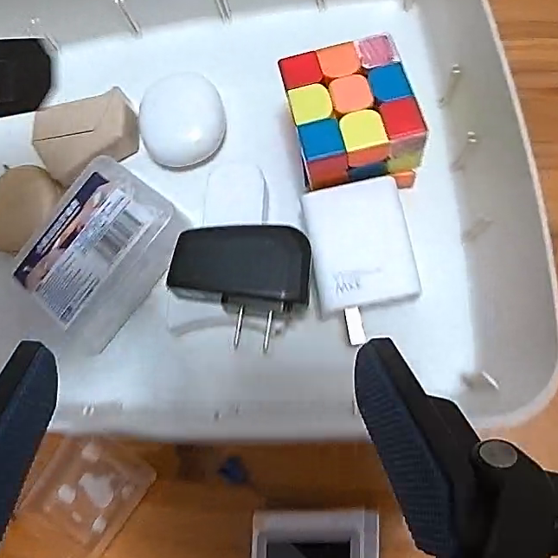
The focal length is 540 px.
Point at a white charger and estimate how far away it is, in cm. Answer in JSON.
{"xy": [361, 247], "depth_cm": 21.9}
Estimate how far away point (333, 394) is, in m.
0.226
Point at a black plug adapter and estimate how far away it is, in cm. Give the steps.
Position in the image: (240, 269)
Edge pixels: (167, 287), (311, 287)
Span in the image = 311 - 167 = 144 px
Real span ≈ 5.9 cm
Depth = focal length × real span / span in the image = 540 × 5.9 / 144 = 22.1 cm
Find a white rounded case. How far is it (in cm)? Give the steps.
Position in the image: (183, 120)
Edge pixels: (139, 131), (225, 112)
Span in the image = √((225 - 139)² + (131 - 112)²) = 88 px
Real span ≈ 4.6 cm
Depth = focal length × real span / span in the image = 540 × 4.6 / 88 = 28.2 cm
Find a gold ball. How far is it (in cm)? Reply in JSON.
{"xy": [19, 221], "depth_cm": 28.3}
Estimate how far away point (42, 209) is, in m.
0.281
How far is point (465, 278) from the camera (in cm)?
22.7
